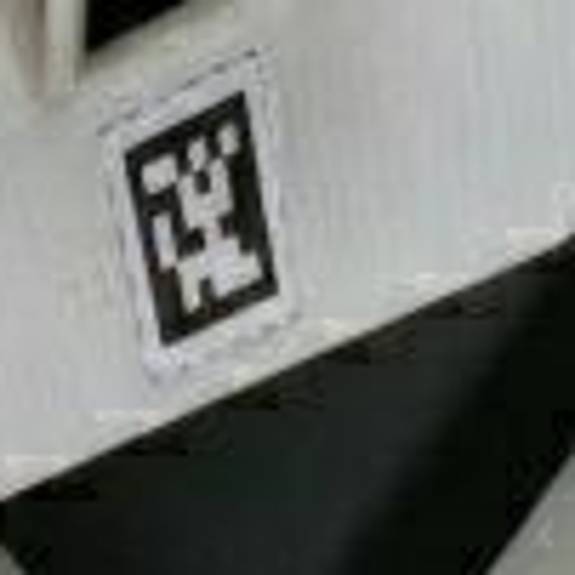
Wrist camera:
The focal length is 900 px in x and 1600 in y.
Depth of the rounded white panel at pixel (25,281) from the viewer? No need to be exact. 14 cm
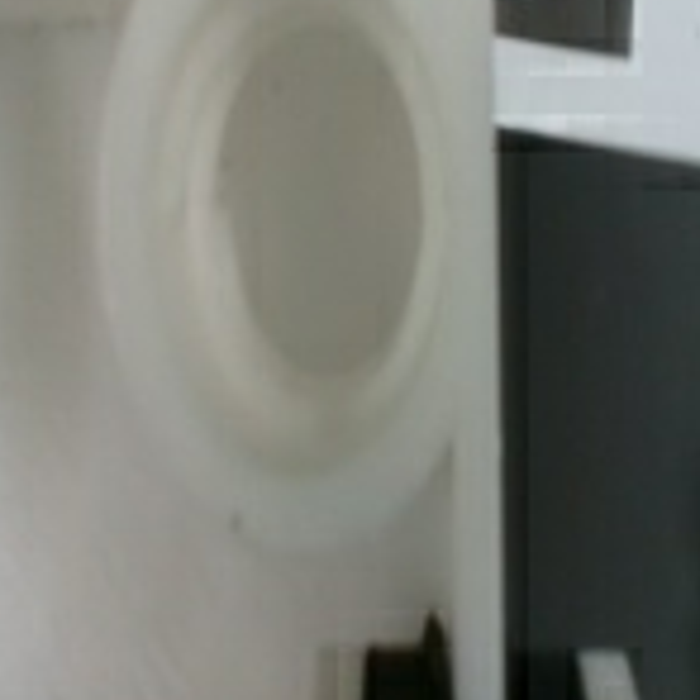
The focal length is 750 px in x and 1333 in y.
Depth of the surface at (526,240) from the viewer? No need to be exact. 16 cm
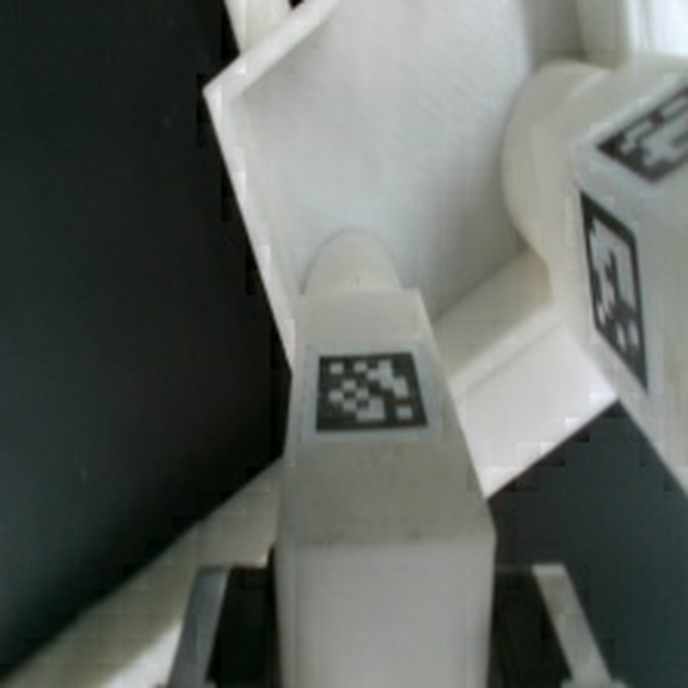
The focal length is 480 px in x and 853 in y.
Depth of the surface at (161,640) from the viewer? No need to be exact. 14 cm
